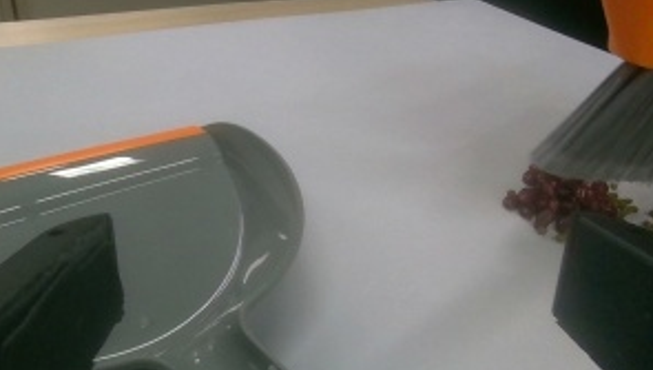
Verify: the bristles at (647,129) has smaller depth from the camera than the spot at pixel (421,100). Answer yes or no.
yes
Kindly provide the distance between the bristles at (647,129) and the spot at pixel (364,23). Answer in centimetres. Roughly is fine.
32 centimeters
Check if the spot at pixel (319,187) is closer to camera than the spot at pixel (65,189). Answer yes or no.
no
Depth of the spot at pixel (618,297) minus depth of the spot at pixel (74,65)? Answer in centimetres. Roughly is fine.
-24 centimeters
